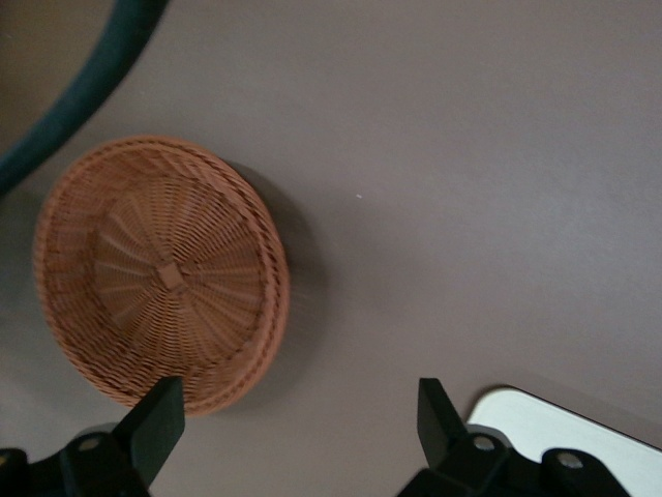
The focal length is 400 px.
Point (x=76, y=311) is 35 mm above the work surface.
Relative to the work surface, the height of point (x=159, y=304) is 16 mm.
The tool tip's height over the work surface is 256 mm.
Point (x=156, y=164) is 33 mm above the work surface.
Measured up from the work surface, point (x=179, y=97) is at 0 mm.
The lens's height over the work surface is 404 mm.
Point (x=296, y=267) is 0 mm above the work surface.
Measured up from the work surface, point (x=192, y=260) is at 19 mm.
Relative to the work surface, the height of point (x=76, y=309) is 34 mm.
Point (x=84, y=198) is 37 mm above the work surface.
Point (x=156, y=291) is 17 mm above the work surface.
